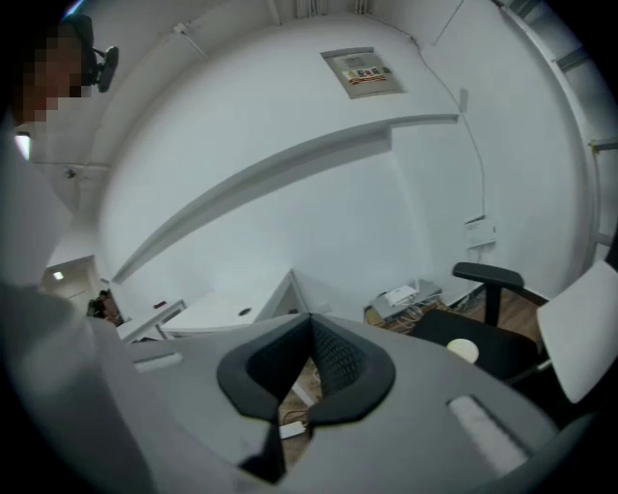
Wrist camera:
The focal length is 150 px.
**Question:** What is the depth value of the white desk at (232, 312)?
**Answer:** Approx. 59.2 cm

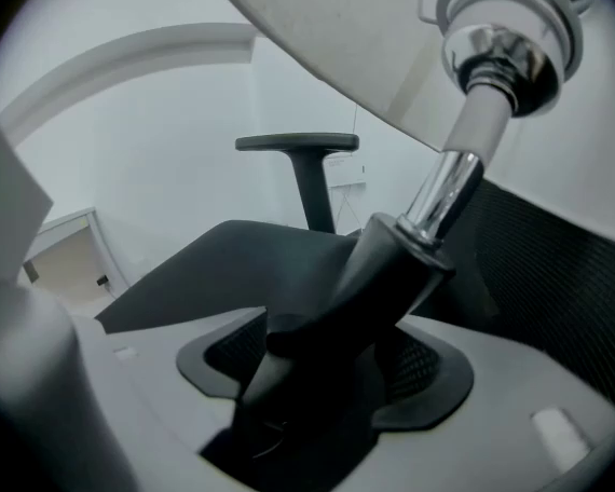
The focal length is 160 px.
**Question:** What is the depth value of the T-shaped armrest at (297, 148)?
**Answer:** Approx. 25.3 cm

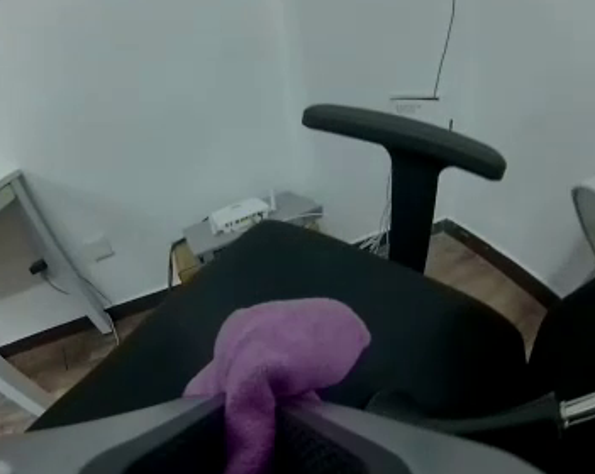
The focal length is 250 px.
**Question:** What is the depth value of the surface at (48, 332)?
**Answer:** Approx. 76.2 cm

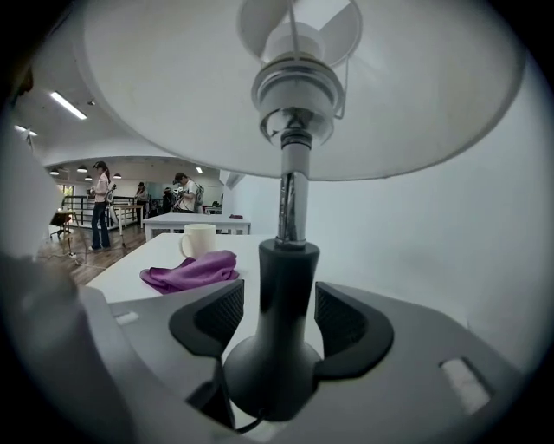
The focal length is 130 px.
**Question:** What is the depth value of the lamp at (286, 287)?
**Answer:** Approx. 5.8 cm

